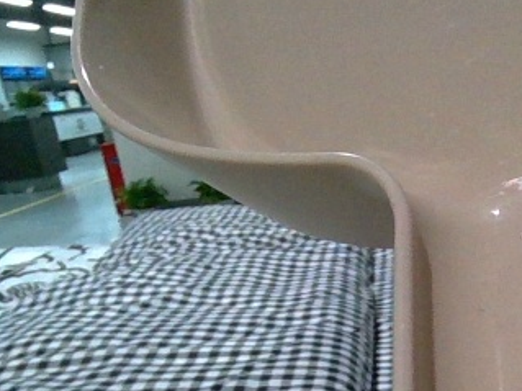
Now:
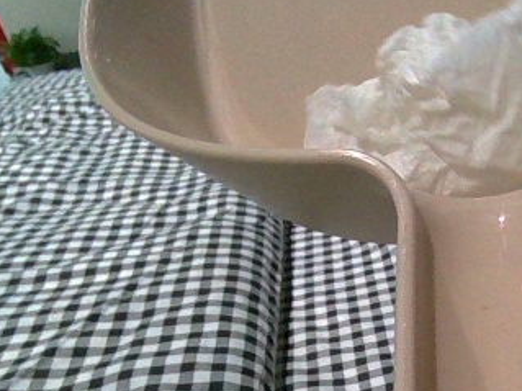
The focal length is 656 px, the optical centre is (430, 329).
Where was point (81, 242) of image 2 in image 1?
[204, 332]
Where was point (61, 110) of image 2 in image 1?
[186, 235]
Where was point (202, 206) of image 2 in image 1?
[306, 315]
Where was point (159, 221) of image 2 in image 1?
[270, 323]
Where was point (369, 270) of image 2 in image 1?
hidden
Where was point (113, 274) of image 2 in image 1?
[233, 357]
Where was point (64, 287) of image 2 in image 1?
[192, 363]
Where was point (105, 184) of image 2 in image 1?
[224, 292]
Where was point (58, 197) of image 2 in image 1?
[184, 298]
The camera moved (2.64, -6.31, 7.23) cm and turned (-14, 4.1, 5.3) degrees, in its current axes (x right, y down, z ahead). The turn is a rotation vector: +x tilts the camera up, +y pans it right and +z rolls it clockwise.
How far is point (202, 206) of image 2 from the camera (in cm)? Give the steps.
In image 1: (306, 315)
Lens distortion: small
Corrected for the turn = (306, 315) rotated by (14, -4.1, -5.3) degrees = (243, 164)
Disparity in y = 164 - 206 = -42 px
Pixels from centre = 164 - 329 = -165 px
Depth = (focal length · move down - pixels from centre · move ahead) / disparity = (656 · (-6.31) - (-165) · 7.23) / (-42) = (-4139.36 - (-1192.95)) / (-42) = -2946.41 / (-42) = 70.2 cm
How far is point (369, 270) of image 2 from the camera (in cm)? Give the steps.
In image 1: hidden, so can't triangulate
Depth by eye ≈ 70.3 cm
